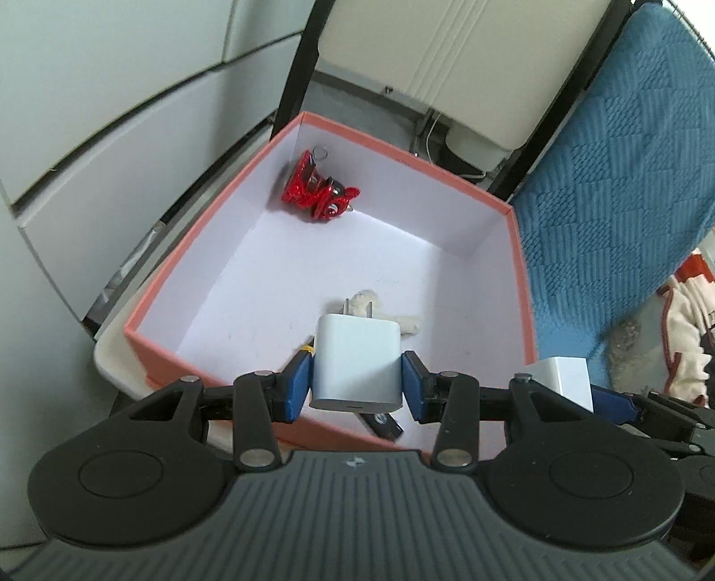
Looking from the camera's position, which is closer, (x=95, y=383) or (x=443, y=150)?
(x=95, y=383)

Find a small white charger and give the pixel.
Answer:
(356,362)

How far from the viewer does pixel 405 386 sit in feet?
0.42

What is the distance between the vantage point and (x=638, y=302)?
17.87 inches

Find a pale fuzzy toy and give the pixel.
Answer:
(405, 322)

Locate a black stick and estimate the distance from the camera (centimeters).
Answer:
[382,423], 28.4 centimeters

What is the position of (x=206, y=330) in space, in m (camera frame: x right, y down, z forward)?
(-0.143, 0.046, 0.300)

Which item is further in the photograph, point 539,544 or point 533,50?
point 533,50

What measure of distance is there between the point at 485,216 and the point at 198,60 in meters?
0.43

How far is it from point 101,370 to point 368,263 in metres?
0.33

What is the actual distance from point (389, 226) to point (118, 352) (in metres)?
0.37

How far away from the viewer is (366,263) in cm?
41.9

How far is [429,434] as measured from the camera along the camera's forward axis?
1.000 ft

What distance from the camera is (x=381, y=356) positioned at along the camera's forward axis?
14.1 centimetres

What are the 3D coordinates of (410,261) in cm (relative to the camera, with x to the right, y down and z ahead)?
(7.4, -2.8, 44.6)

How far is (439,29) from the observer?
30.0 centimetres

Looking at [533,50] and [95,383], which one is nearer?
[533,50]

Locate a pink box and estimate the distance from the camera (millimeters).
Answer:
(517, 286), 332 millimeters

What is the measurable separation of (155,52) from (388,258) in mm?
382

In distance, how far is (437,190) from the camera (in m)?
0.42

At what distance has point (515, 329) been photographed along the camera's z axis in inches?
12.00

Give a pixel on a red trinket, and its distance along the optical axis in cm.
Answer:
(318, 192), 39.9 cm
